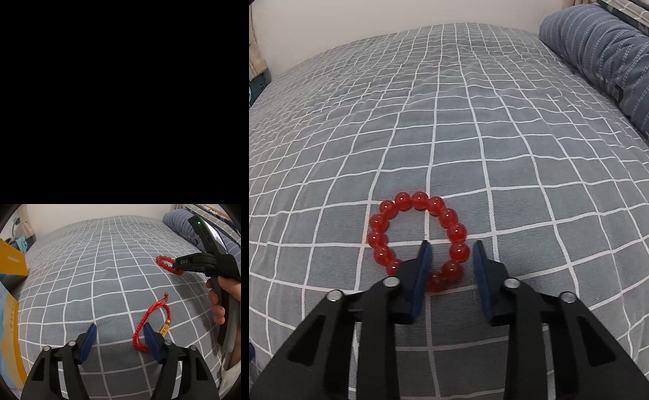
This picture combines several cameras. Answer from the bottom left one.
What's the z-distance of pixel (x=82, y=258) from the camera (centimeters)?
23.2 cm.

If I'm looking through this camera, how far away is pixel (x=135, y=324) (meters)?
0.116 m.

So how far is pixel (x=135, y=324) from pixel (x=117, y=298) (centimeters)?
4.7 cm.

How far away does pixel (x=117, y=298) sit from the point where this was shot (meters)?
0.139 m.

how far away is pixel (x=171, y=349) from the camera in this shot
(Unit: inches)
2.5 in.

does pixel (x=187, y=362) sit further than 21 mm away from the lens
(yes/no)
Yes.

